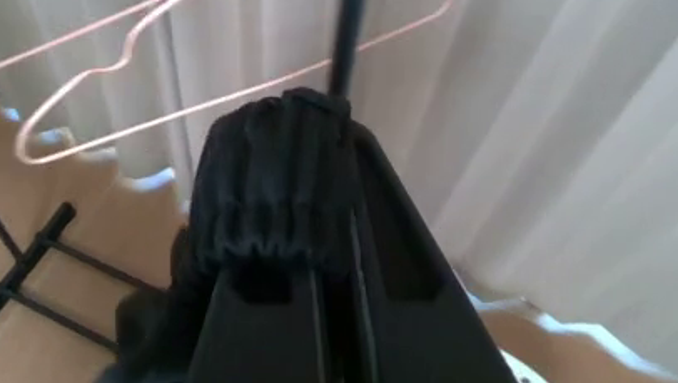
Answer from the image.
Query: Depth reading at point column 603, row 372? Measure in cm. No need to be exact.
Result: 145 centimetres
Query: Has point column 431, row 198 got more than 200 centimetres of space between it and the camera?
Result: no
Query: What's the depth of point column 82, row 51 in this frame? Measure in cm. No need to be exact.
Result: 119 centimetres
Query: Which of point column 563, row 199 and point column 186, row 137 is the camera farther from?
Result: point column 186, row 137
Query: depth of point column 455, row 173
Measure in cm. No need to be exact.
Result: 110 centimetres
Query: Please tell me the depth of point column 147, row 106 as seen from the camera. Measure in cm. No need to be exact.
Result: 130 centimetres
